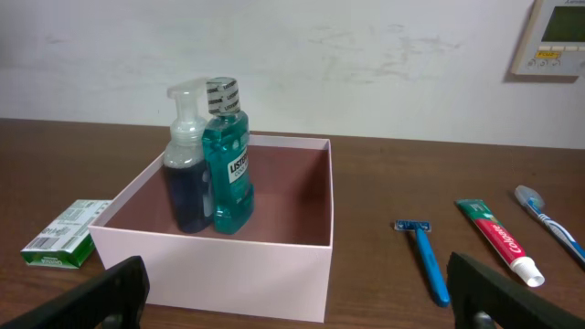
Given the gripper's current pointing direction, how far ahead of the fingertips is the mouthwash bottle near <226, 133>? No need to be exact. Write numbers in words.

Twenty-one centimetres.

If the gripper were to line up with the mouthwash bottle near <226, 133>, would it shift left or right?

Left.

